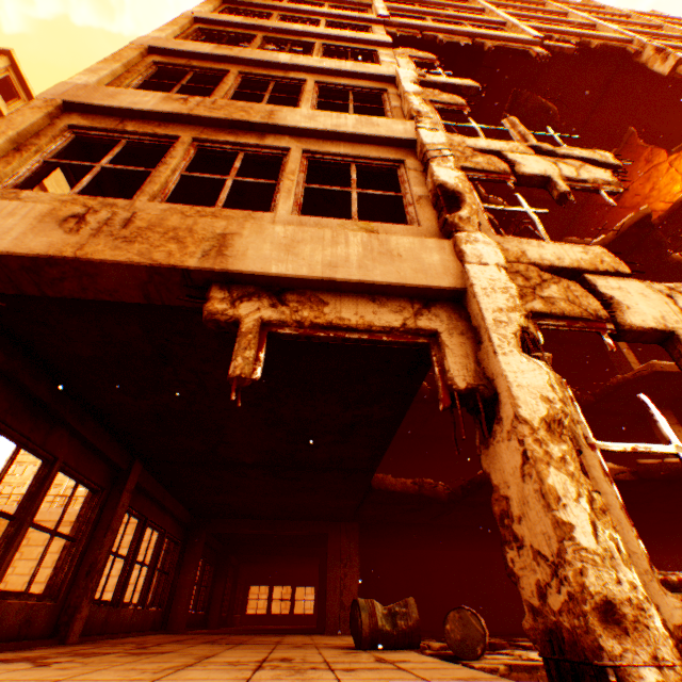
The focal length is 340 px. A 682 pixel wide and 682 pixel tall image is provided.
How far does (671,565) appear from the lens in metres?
15.3

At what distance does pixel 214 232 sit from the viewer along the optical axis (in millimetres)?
2922

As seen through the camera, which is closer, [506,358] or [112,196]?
[506,358]

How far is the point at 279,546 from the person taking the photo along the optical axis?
47.0 feet

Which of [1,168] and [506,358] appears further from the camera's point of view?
[1,168]

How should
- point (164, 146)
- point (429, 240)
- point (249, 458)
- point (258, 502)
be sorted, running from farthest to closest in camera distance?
point (258, 502)
point (249, 458)
point (164, 146)
point (429, 240)

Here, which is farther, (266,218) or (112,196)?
(112,196)

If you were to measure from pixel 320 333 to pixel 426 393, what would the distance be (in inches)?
337

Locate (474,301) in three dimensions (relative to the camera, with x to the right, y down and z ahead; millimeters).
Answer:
(1026, -307, 2617)

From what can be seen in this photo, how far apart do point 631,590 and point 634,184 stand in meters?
18.8

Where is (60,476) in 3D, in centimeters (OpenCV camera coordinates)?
(-4187, 2026, 5084)

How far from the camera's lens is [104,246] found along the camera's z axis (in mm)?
2674

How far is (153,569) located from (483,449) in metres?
9.11

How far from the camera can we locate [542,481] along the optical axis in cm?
175

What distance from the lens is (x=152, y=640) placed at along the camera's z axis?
212 inches

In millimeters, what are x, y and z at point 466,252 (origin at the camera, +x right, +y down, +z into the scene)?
(1103, -784, 3004)

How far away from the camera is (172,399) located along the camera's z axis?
475cm

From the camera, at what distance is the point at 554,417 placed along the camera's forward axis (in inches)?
79.7

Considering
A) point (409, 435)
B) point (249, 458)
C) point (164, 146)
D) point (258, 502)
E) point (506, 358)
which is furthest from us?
point (409, 435)

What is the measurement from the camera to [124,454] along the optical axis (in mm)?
6109

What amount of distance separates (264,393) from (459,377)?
2944 millimetres

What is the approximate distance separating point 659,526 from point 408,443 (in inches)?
330

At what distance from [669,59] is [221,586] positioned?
24.8 meters
